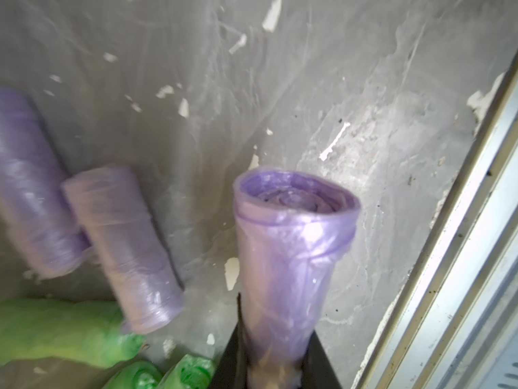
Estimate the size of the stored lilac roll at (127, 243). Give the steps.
Physical size ≈ 9.9 cm
Edge pixels: (92, 169), (166, 324)
Size in pixels = √((166 − 92)² + (324 − 169)²) = 172 px
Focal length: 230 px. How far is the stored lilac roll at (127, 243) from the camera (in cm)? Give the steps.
Distance from the camera = focal length × physical size / size in pixels = 230 × 9.9 / 172 = 13.2 cm
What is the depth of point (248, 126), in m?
0.14
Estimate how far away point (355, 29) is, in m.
0.13
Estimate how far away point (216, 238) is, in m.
0.16
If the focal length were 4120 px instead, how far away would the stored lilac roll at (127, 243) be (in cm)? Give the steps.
Distance from the camera = focal length × physical size / size in pixels = 4120 × 9.9 / 172 = 237.1 cm
